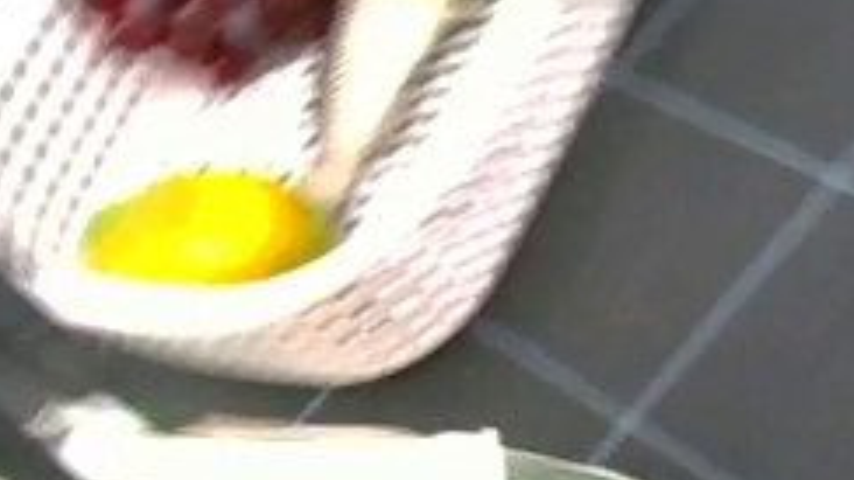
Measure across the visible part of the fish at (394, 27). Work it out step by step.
True size ≈ 4.2 cm
Endpoints: (340, 1), (435, 47)
Size in pixels = √((435 − 340)² + (47 − 1)²) = 106 px
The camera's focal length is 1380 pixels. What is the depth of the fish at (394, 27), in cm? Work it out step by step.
Distance = focal length × true size / size in pixels = 1380 × 4.2 / 106 = 54.7 cm
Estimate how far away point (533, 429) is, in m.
0.452
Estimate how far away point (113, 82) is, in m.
0.570
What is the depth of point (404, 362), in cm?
46.9
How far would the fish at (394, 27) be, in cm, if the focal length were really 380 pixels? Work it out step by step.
Distance = focal length × true size / size in pixels = 380 × 4.2 / 106 = 15.1 cm
